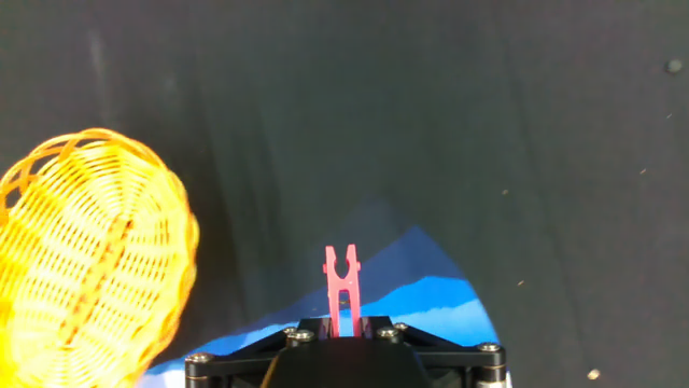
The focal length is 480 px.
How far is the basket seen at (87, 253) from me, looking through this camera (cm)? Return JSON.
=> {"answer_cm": 34.0}
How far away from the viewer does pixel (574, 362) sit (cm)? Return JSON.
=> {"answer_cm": 32.0}
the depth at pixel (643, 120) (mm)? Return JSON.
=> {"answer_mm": 324}
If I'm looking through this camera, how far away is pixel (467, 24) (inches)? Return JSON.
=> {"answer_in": 13.3}
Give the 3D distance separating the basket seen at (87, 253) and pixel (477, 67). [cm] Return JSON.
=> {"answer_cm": 29.9}
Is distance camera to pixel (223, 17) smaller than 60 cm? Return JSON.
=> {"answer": true}
